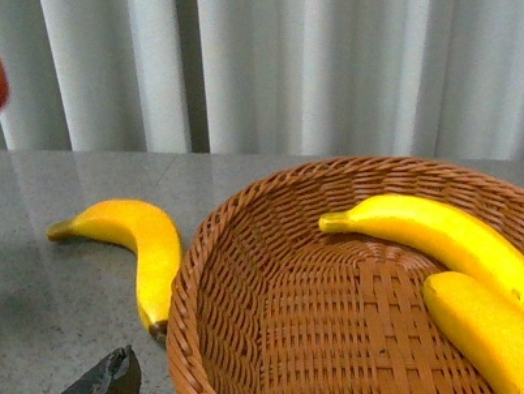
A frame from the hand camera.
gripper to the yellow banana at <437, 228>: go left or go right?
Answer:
right
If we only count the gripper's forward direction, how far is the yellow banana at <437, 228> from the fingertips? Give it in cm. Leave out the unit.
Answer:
26.3
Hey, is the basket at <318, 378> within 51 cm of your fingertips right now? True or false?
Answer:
True
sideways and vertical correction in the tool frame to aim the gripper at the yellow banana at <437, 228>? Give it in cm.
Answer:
right by 9.9, down by 11.5
